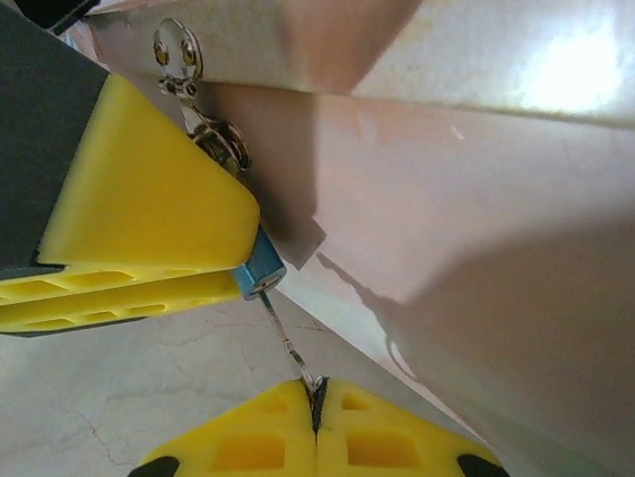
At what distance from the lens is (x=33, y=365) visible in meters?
0.318

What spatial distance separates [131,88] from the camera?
75mm

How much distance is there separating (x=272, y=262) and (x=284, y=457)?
46mm

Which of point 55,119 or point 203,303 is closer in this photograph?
point 55,119

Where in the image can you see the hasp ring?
(176, 49)

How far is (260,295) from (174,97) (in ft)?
0.187

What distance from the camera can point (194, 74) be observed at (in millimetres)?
91

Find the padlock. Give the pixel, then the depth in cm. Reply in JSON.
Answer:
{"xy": [258, 275], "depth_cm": 10.1}

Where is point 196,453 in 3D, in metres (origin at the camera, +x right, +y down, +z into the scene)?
(-0.018, 0.032, 0.065)

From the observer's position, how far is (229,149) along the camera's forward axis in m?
0.100

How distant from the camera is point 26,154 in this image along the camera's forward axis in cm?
6.7

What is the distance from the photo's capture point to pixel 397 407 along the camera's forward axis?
78 millimetres

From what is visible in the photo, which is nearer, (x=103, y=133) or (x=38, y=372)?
(x=103, y=133)

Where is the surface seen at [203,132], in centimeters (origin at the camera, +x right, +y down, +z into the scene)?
(-2.7, -2.5, 10.4)

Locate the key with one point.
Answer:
[288, 346]

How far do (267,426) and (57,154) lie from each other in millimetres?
55

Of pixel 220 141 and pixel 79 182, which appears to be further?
pixel 220 141

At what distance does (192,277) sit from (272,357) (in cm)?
11.3

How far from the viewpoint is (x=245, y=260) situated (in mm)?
96

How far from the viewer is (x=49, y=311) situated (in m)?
0.106
